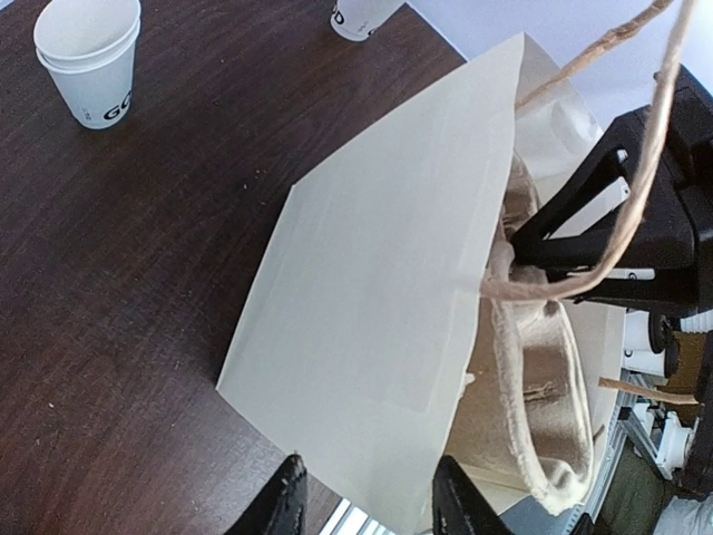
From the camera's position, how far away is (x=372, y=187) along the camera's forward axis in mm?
191

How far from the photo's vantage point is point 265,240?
1.173 feet

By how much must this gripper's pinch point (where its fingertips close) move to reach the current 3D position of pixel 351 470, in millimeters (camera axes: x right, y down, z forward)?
(-6, 13, 24)

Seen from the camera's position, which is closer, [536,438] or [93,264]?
[536,438]

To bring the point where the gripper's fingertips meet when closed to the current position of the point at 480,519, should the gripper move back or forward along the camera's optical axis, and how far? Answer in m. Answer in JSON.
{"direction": "back", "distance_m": 0.032}

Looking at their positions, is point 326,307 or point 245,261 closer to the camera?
point 326,307

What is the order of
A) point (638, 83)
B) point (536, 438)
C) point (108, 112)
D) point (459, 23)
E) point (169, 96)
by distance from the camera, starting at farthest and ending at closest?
point (459, 23)
point (638, 83)
point (169, 96)
point (108, 112)
point (536, 438)

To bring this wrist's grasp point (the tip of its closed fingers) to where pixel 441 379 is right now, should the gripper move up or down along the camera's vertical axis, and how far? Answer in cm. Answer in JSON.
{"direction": "up", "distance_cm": 2.5}

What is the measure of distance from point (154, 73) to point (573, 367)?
456mm

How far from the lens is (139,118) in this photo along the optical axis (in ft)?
1.017

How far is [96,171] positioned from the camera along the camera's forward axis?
0.284 metres

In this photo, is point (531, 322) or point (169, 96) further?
point (169, 96)

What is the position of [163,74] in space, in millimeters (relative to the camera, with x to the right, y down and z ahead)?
(-221, -222, 325)

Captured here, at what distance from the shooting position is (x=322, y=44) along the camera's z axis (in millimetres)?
427

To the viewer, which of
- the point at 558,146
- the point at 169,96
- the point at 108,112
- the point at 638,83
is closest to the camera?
the point at 558,146

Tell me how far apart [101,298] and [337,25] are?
0.437 meters

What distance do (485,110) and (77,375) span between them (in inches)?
14.00

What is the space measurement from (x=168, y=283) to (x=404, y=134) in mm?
248

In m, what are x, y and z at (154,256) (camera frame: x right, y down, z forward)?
(-0.193, -0.020, 0.304)

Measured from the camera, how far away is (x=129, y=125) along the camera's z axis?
0.998ft

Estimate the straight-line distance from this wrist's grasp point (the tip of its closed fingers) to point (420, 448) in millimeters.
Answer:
15

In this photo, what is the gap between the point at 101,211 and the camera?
0.284 metres

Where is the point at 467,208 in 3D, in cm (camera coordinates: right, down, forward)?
(3.3, -2.3, 11.9)

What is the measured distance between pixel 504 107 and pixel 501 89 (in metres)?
0.011

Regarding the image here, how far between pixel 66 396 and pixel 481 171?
356 mm

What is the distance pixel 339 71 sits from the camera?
43.1 centimetres

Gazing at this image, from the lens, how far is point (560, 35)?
476 millimetres
